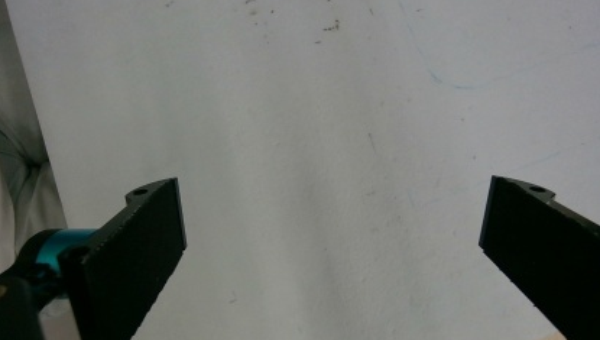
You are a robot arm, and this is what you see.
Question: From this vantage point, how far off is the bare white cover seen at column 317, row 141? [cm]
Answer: The bare white cover seen at column 317, row 141 has a depth from the camera of 24.4 cm.

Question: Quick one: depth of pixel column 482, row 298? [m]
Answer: The distance between the lens and pixel column 482, row 298 is 0.238 m.

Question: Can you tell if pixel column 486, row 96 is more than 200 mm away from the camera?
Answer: yes

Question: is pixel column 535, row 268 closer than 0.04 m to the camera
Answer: no

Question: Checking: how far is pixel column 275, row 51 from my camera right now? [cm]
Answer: From the viewpoint of this photo, pixel column 275, row 51 is 24.9 cm away.

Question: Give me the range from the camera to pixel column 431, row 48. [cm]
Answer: From where the picture was taken, pixel column 431, row 48 is about 25.4 cm away.

